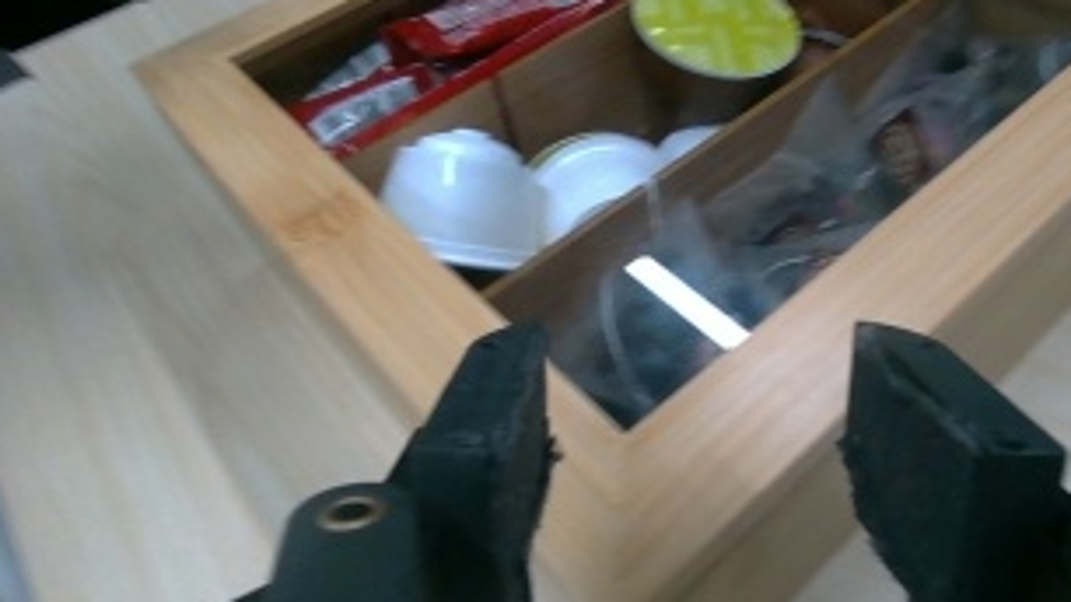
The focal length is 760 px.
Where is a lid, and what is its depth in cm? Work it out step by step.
Pixel: (712, 19)
Edge pixels: (636, 3), (799, 44)
Span in pixels = √((799 − 636)² + (44 − 3)²) = 168 px
Real span ≈ 5.3 cm
Depth = focal length × real span ÷ span in pixels = 760 × 5.3 ÷ 168 = 24.0 cm
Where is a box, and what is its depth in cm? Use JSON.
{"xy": [698, 512], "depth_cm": 12.3}
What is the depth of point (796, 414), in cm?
13.2
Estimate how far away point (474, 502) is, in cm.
6.9
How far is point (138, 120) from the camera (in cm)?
37.0
